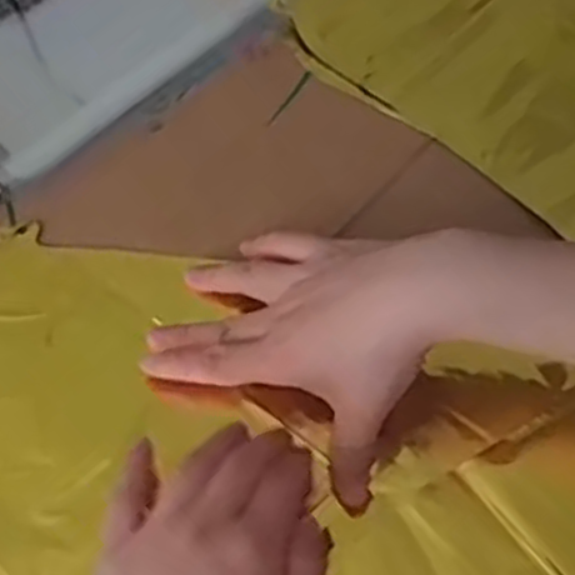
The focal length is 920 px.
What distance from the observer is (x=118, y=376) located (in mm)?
459

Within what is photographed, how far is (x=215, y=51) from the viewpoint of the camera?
21.74 inches

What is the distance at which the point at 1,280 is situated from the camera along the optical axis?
0.48 meters

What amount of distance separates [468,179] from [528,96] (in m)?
0.10

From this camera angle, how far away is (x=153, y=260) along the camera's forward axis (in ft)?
1.60

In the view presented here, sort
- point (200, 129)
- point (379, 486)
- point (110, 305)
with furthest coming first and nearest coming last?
point (200, 129), point (110, 305), point (379, 486)

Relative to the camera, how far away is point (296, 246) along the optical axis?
0.45 meters

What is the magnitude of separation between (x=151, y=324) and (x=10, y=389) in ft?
0.23

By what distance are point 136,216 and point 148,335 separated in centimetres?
7.7

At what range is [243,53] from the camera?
21.78 inches

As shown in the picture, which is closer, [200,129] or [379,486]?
[379,486]

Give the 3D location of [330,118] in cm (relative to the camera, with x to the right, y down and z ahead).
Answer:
(2.5, -9.9, 52.5)

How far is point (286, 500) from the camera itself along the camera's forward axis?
15.58 inches

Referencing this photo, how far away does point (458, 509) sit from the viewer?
42.2 centimetres

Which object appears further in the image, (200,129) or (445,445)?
(200,129)

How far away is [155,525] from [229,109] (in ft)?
0.84

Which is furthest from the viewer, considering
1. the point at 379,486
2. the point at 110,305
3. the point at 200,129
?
the point at 200,129

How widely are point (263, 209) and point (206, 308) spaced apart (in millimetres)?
67

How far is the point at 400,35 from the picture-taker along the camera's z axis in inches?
22.09

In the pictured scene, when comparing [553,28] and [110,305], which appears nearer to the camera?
[110,305]

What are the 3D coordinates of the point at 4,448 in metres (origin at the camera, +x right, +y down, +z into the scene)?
(-0.130, 0.073, 0.449)

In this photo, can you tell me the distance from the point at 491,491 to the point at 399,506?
43mm

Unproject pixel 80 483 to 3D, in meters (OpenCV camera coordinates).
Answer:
(-0.093, 0.087, 0.439)
